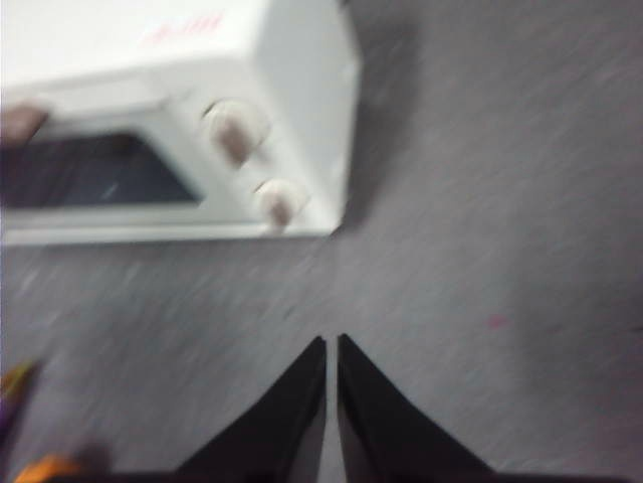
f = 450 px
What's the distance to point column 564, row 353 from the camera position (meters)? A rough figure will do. 0.30 m.
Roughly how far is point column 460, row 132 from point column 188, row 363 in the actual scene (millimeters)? 315 mm.
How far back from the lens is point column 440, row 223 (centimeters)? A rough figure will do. 38 cm.
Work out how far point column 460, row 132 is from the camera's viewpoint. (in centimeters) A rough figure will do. 42 cm.
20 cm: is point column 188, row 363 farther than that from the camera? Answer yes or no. Yes.
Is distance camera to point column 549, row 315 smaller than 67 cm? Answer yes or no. Yes.
